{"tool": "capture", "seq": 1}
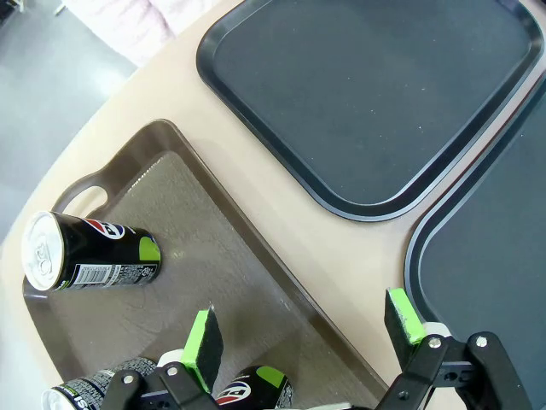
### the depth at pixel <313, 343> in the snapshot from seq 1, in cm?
23.3 centimeters

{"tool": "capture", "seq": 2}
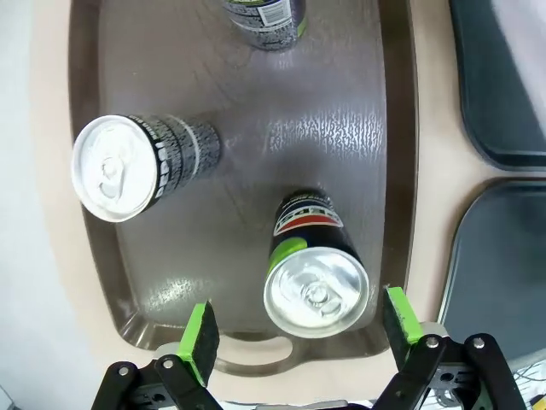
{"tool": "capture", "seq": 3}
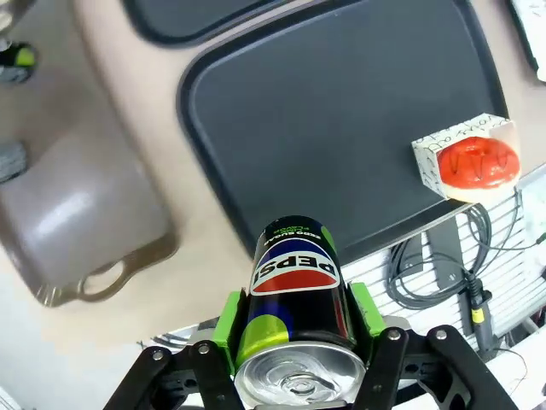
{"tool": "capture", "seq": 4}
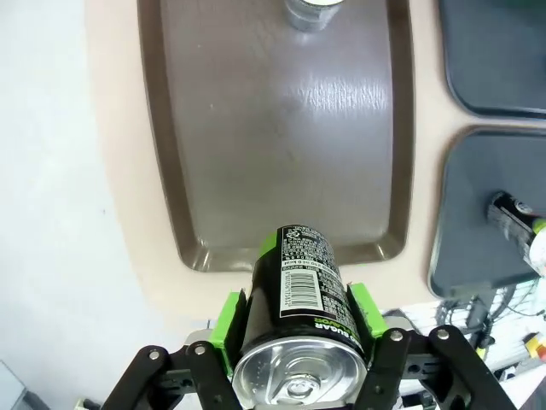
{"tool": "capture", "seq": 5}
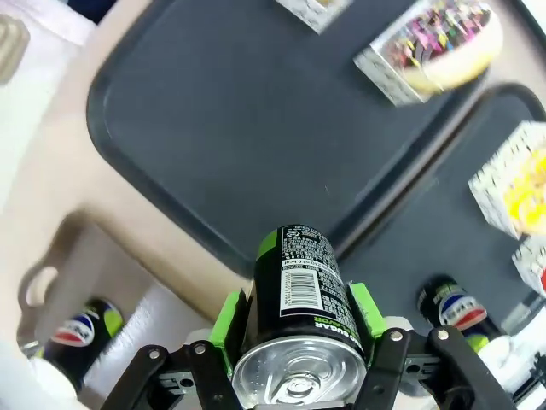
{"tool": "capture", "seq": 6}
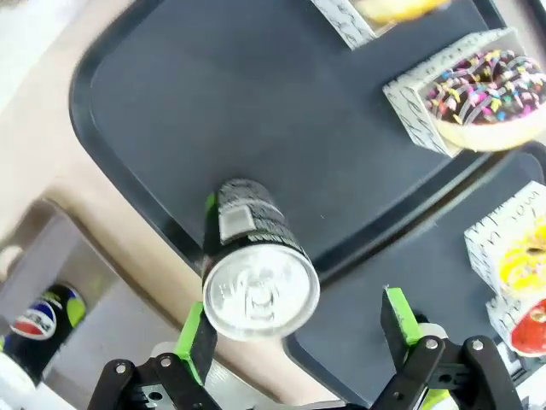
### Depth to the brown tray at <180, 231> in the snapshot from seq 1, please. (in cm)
26.2 centimeters

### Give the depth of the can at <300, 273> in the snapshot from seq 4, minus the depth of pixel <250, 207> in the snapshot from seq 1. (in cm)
-12.8 centimeters

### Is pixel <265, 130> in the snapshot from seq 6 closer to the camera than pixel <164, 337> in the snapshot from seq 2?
yes

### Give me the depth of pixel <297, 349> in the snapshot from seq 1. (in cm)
23.5 centimeters

